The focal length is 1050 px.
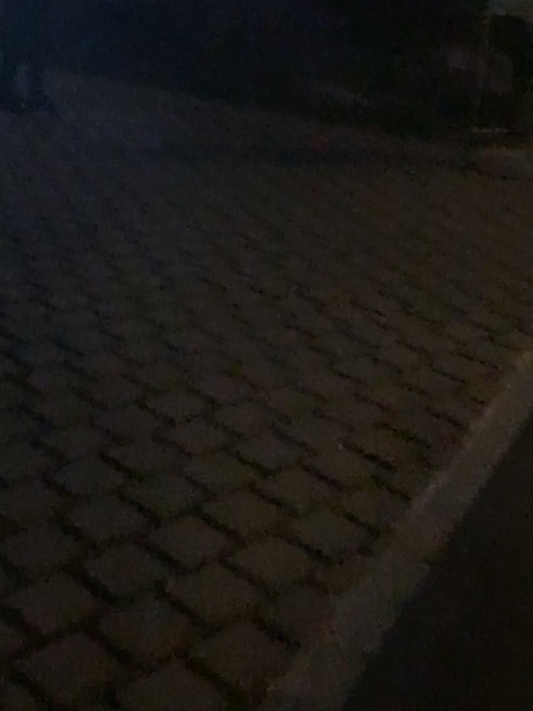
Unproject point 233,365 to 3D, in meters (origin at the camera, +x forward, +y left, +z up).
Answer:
(3.62, 0.11, -0.03)

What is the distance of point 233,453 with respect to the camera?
3.04m

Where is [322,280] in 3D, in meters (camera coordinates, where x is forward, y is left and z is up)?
(4.47, -0.24, 0.32)

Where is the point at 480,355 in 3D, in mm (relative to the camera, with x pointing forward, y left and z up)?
(3822, -772, 2)

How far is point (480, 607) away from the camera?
2.41 meters

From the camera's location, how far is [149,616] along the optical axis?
2324 millimetres

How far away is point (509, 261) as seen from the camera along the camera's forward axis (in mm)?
4918

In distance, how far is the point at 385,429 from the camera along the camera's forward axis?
3.23 metres

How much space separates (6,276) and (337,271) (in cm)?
141

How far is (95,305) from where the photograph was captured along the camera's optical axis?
4073 millimetres

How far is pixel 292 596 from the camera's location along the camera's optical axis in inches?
95.5

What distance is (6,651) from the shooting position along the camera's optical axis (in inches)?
84.6

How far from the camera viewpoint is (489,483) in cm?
297
